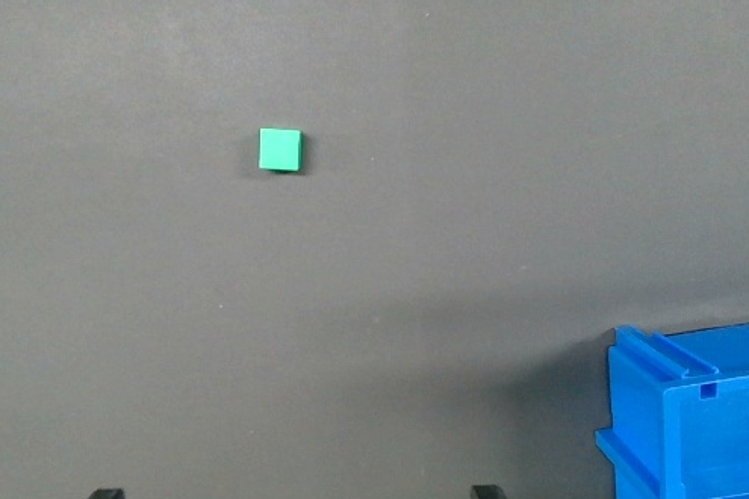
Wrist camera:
Edge to edge, the green cube spans 3.7 cm.
The green cube has a depth from the camera of 54.4 cm.
